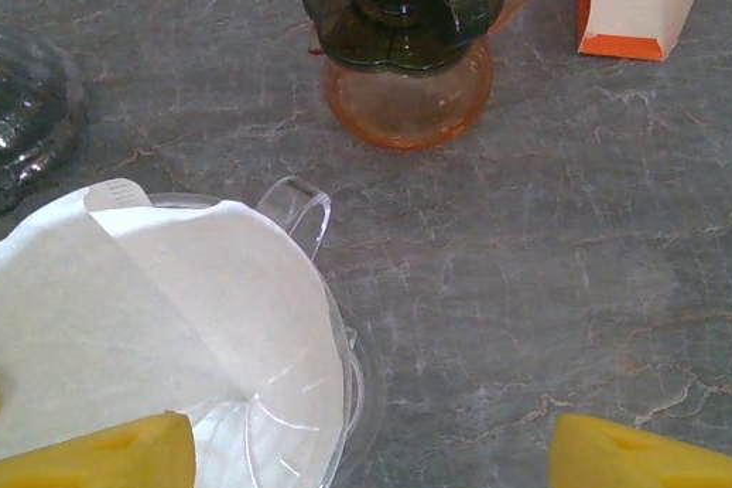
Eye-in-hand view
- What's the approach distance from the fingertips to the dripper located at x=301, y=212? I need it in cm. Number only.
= 23.8
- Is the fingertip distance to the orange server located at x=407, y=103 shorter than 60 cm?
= Yes
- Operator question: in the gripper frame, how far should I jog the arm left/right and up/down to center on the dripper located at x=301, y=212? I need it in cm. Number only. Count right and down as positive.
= -4.2, 6.3
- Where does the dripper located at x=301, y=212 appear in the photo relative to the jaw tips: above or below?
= Above
